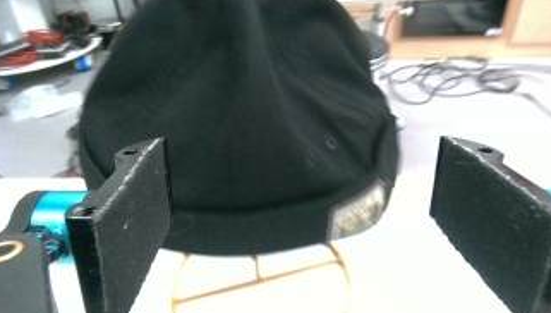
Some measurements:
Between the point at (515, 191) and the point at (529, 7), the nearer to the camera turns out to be the point at (515, 191).
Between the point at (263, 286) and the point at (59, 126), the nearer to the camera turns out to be the point at (263, 286).
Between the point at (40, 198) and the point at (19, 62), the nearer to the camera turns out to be the point at (40, 198).
